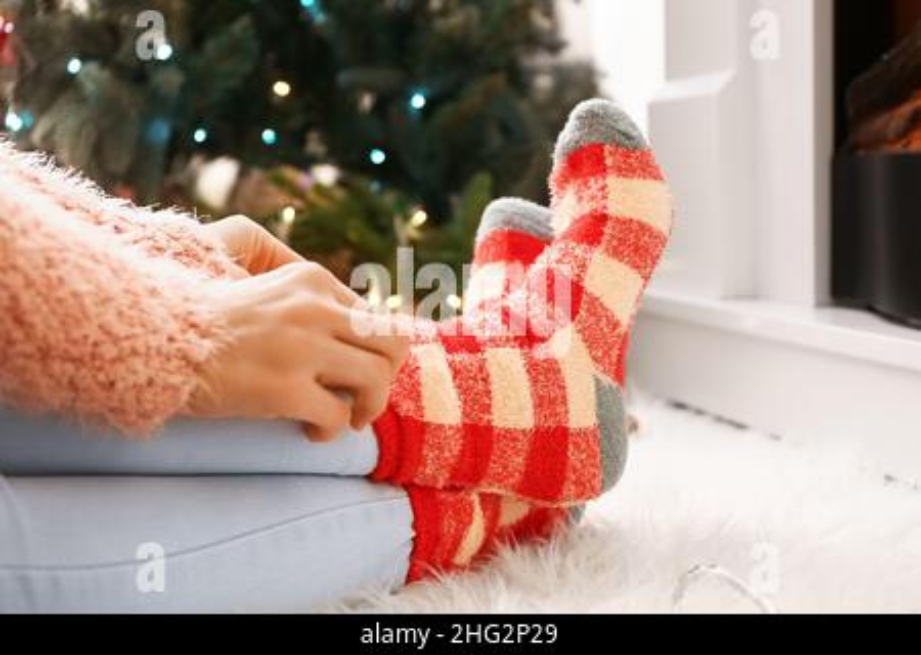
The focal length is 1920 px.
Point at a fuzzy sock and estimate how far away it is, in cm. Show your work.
Location: (557, 355)
Edges: (467, 486), (643, 142)
Span in the image = sqrt((643 - 467)^2 + (486 - 142)^2) = 386 px
Physical span: about 24.0 cm
Depth = focal length * physical span / span in the image = 1920 * 24.0 / 386 = 119.4 cm
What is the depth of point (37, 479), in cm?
108.1
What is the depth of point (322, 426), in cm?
107.7
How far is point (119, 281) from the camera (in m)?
1.04
